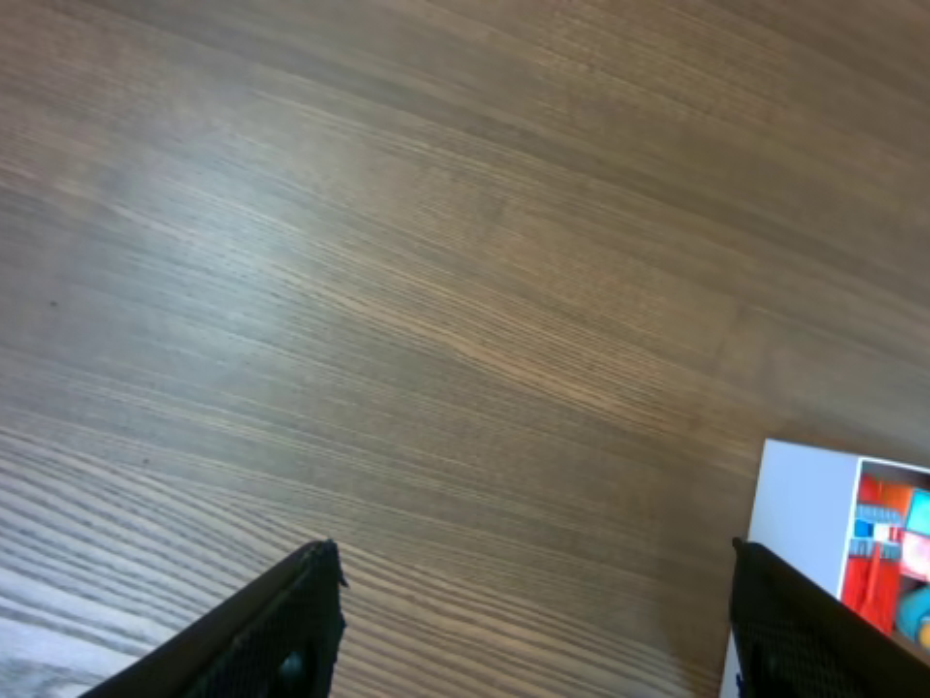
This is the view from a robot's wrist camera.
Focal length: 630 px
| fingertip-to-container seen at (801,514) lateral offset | Right 5.7 in. |
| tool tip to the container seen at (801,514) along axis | 7.9 in. |
